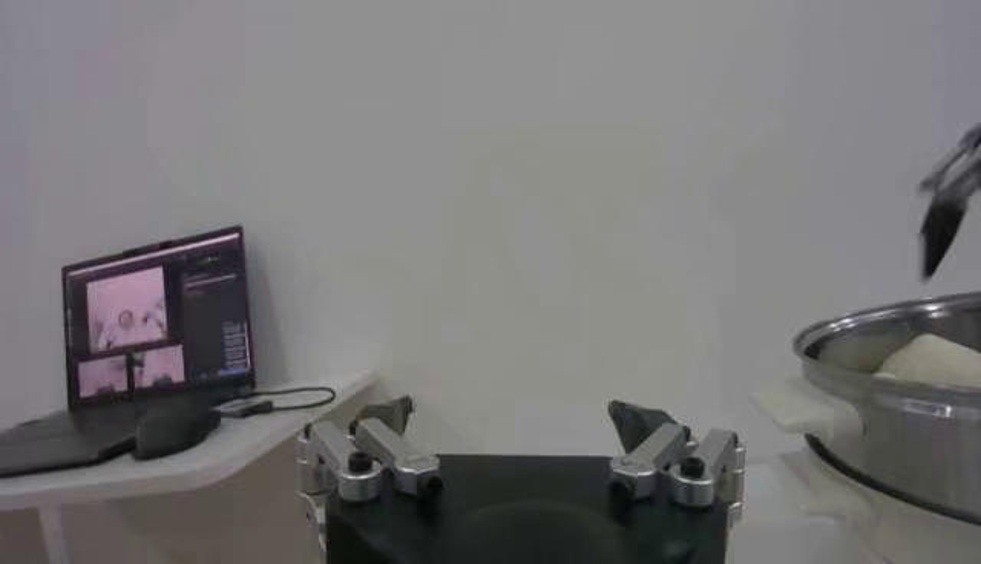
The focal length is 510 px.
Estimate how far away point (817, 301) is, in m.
0.64
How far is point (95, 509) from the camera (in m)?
0.91
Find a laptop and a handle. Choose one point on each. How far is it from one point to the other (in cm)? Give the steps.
Laptop: pixel (158, 325), depth ≈ 80.9 cm
Handle: pixel (802, 408), depth ≈ 34.0 cm
Gap in the image plane ≈ 75.2 cm
Depth gap = 80.9 − 34.0 = 46.9 cm
Total distance = √(gap in the image plane² + depth gap²) = √(75.2² + 46.9²) = 88.6 cm
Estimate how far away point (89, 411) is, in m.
0.79
